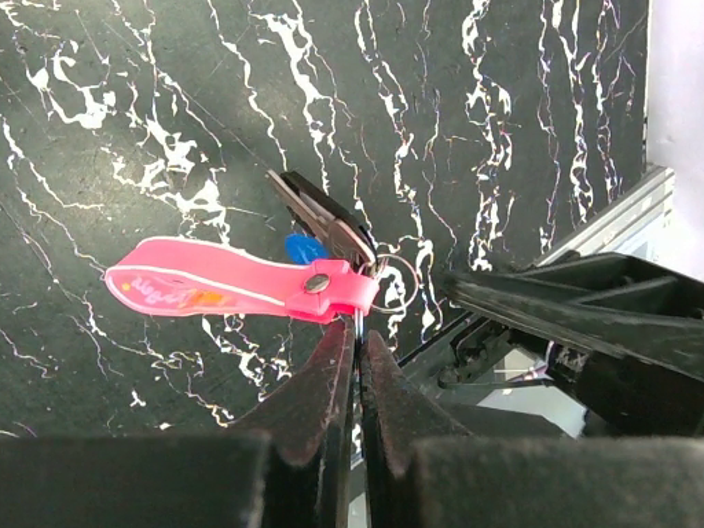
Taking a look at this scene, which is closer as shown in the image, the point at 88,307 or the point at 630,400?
the point at 630,400

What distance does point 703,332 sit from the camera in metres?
0.143

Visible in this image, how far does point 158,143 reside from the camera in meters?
0.324

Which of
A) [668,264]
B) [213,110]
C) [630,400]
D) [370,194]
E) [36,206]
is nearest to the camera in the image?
[630,400]

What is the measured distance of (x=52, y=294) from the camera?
322 millimetres

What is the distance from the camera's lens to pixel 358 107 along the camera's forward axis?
1.284 feet

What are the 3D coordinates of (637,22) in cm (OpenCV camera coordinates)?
(29.2, -24.7, 53.6)

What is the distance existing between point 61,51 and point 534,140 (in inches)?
15.88

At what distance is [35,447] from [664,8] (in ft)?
2.214

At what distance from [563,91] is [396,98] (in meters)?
0.203

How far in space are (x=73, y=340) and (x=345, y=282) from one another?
25.9cm

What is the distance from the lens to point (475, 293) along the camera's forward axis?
0.547 ft

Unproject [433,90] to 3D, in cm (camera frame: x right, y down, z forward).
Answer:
(6.5, -13.8, 42.3)

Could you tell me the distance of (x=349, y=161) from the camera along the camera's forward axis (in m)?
0.405

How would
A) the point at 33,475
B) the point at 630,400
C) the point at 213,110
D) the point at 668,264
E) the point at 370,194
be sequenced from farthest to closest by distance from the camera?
the point at 668,264, the point at 370,194, the point at 213,110, the point at 630,400, the point at 33,475

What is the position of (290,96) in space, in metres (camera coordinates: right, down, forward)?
(-0.041, -0.111, 0.359)

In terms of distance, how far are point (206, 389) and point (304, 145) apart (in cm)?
30.7

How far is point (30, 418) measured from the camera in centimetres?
34.3

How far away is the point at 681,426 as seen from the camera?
0.545ft

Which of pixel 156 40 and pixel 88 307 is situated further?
pixel 88 307

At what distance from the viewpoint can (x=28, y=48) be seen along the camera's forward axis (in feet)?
0.886

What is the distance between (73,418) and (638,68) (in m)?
0.620

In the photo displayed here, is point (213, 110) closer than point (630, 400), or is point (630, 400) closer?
point (630, 400)
